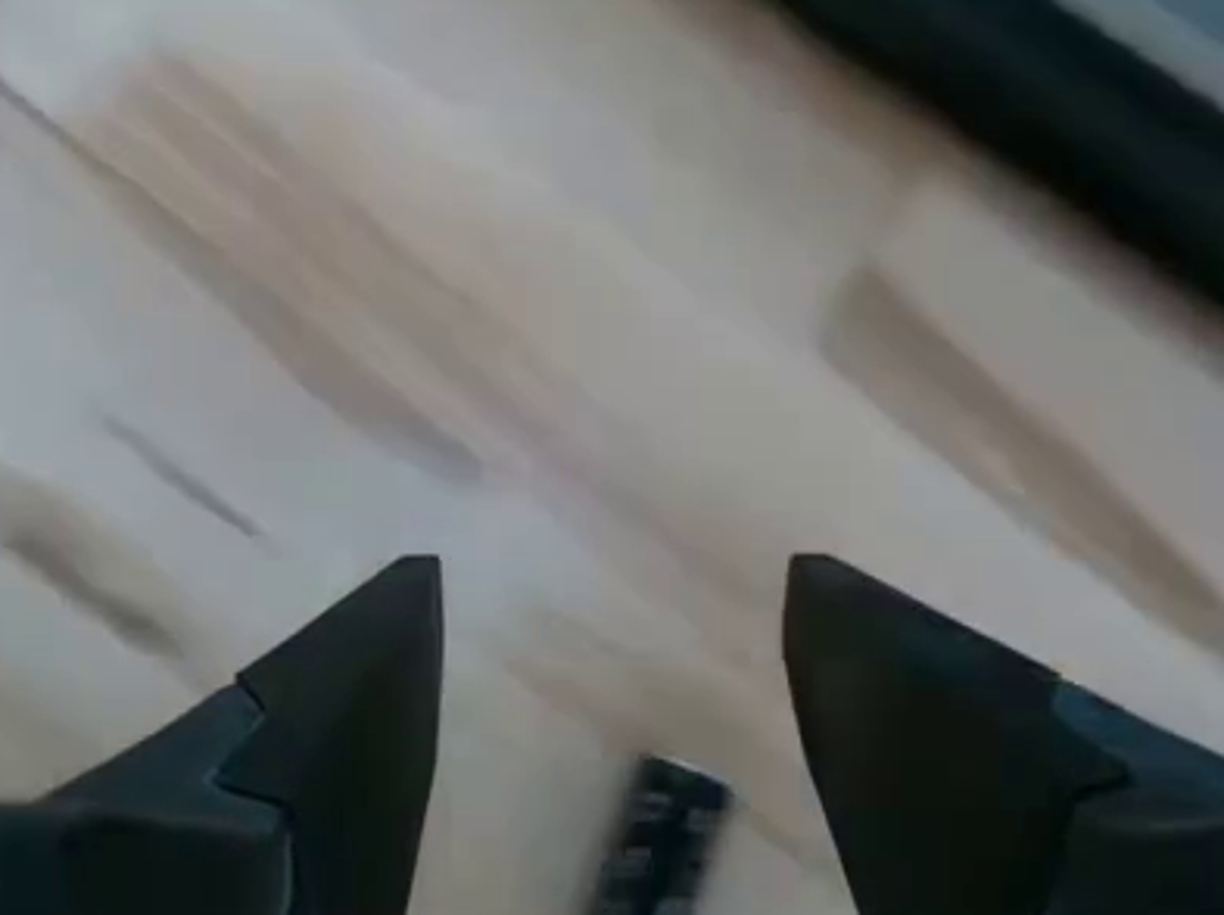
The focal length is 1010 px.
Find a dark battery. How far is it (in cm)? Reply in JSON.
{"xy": [649, 860], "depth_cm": 13.5}
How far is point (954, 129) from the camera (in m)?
0.17
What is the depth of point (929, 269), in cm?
16.3
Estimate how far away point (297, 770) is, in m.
0.06
